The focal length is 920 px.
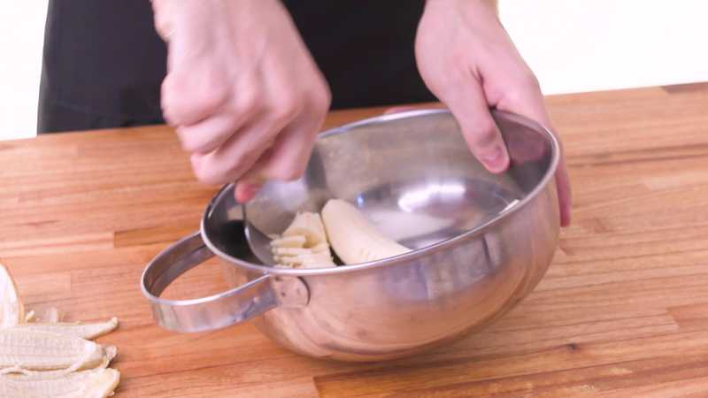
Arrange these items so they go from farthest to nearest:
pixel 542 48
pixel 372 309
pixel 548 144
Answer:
pixel 542 48 > pixel 548 144 > pixel 372 309

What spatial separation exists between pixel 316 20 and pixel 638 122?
0.41m

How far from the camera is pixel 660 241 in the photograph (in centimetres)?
85

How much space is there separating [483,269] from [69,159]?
630 mm

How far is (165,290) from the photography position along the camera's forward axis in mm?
848

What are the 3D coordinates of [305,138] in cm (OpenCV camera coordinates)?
(-3, -4, 65)

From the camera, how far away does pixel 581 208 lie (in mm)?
933

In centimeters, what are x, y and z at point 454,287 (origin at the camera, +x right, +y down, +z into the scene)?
(7, 6, 62)

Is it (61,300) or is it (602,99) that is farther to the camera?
(602,99)

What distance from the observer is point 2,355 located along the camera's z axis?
2.33 ft

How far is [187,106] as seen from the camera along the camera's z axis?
1.91 feet

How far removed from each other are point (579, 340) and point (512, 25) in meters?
2.66

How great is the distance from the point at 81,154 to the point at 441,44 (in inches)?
18.6

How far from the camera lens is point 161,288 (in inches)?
27.2

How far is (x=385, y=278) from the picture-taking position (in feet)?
1.98

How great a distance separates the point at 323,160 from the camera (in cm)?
87

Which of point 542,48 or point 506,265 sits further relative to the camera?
point 542,48

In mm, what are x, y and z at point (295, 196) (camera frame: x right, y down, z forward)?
(-55, -2, 866)

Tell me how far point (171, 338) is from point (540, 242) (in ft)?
1.03

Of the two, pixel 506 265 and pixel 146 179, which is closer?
pixel 506 265

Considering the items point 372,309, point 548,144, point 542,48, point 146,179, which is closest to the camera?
point 372,309

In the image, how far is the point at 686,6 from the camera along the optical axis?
338 cm

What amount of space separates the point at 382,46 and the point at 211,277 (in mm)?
441
